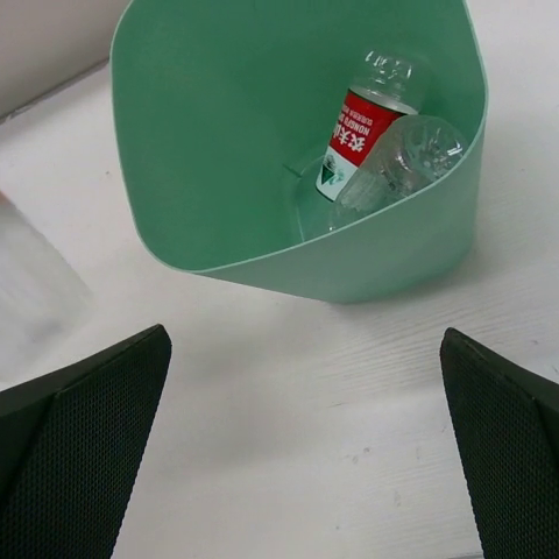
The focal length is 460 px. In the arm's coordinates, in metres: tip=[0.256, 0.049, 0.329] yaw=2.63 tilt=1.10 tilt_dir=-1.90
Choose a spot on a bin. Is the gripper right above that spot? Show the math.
Bin: at (231, 87)
Going straight down, the gripper lands at: (429, 360)
Offset right in the image ≈ -0.134 m
Offset up in the image ≈ 0.222 m
Image right, in the arm's axes = (cos(yaw), sin(yaw)) = (cos(2.63), sin(2.63)) = (-0.872, 0.490)
Image up, in the arm's axes = (-sin(yaw), cos(yaw)) = (-0.490, -0.872)
Move = offset right · image right + offset up · image up = -0.134 · (-0.872, 0.490) + 0.222 · (-0.490, -0.872) = (0.008, -0.259) m
Target = tip + move = (0.256, 0.049) + (0.008, -0.259) = (0.264, -0.210) m
Distance to move = √(0.008² + (-0.259)²) = 0.259 m
Lined up (within 0.02 m)? 0.259 ≥ 0.02, so no
